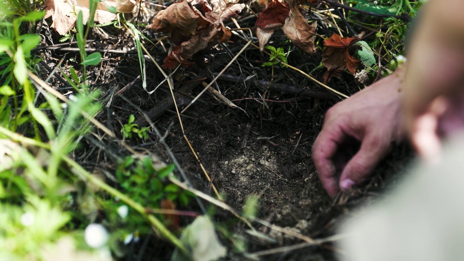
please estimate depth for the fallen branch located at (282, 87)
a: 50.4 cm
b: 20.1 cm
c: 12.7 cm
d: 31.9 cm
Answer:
a: 50.4 cm
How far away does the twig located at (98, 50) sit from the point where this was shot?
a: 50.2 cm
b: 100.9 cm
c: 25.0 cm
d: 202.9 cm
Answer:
a: 50.2 cm
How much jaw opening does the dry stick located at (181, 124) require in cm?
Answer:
0.4 cm
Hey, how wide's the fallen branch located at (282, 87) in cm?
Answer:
1.3 cm
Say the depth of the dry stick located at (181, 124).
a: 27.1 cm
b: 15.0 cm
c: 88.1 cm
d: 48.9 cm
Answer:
d: 48.9 cm
